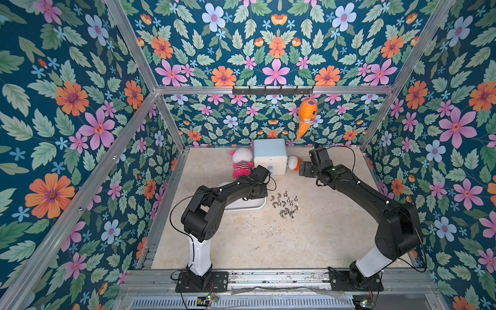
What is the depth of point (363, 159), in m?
1.19
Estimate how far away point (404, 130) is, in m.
0.91
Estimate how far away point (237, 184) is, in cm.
64.9
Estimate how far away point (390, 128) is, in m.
1.01
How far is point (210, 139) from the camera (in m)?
1.23
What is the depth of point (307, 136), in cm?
120.9
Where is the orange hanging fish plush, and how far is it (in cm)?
(308, 106), 93.5 cm
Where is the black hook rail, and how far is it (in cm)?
(296, 92), 93.4 cm
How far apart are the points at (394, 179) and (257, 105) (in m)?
0.82
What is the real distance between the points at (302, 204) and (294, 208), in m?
0.05
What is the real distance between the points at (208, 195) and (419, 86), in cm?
98.4
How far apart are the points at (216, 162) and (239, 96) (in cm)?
40.8
